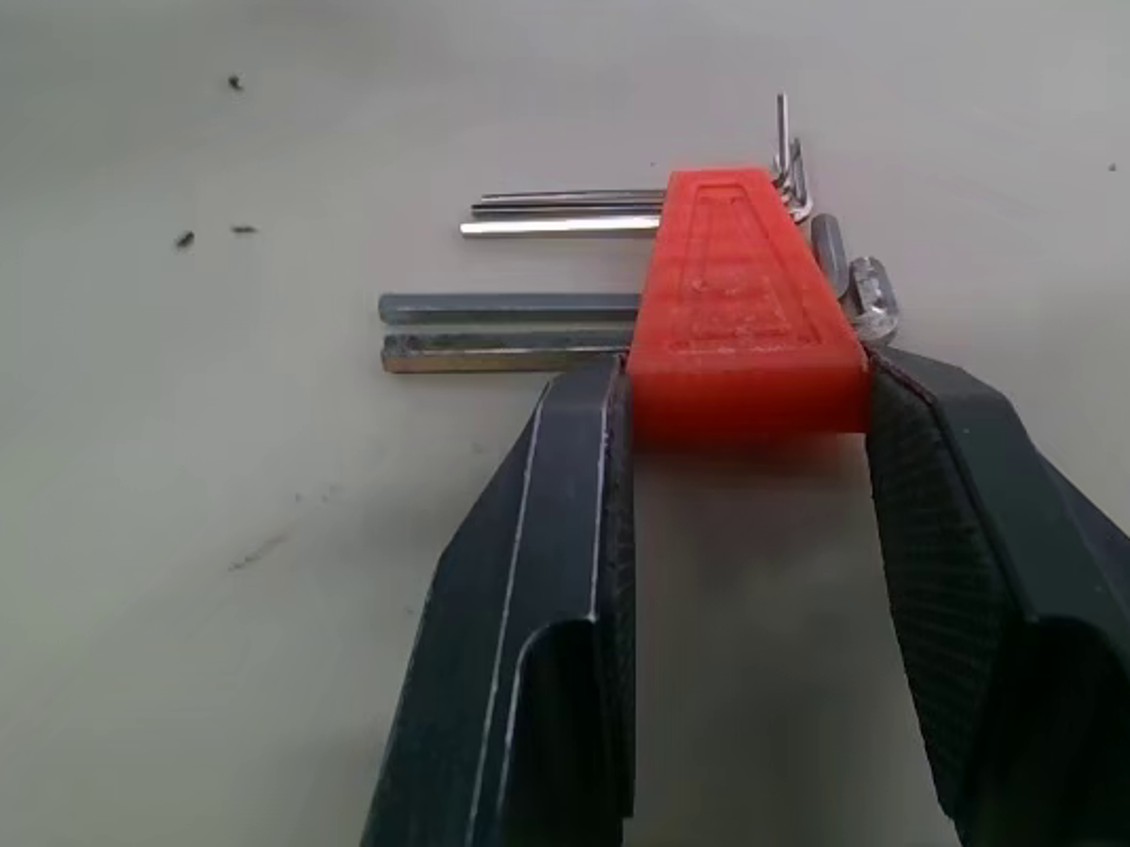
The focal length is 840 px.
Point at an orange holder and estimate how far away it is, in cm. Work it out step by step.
Pixel: (744, 309)
Edges: (639, 316), (834, 294)
Size in the image = sqrt((834 - 639)**2 + (316 - 294)**2) = 196 px
Physical size ~ 2.4 cm
Distance = focal length * physical size / size in the image = 840 * 2.4 / 196 = 10.3 cm
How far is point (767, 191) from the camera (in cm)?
12.0
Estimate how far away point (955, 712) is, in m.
0.066
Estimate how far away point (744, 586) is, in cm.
9.9
